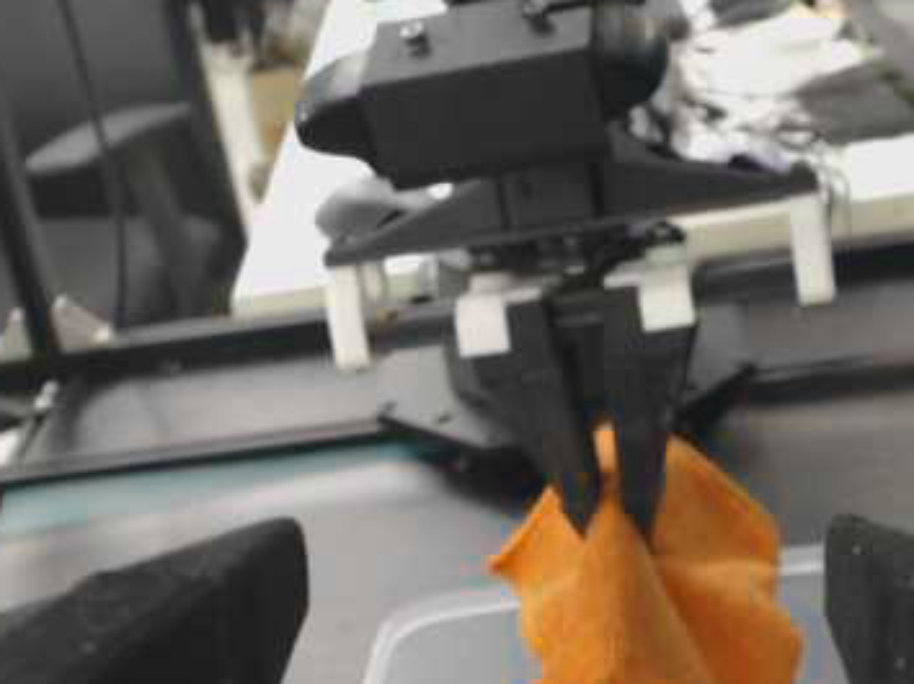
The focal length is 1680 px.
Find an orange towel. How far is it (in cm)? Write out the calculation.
Position in the image: (672, 628)
Opposite edges: (523, 620), (798, 634)
Apparent size = sqrt((798 - 523)^2 + (634 - 620)^2) = 275 px
Real size ≈ 7.2 cm
Distance = focal length * real size / apparent size = 1680 * 7.2 / 275 = 44.0 cm
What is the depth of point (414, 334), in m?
0.889
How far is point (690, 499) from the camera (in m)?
0.459
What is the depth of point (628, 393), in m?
0.446
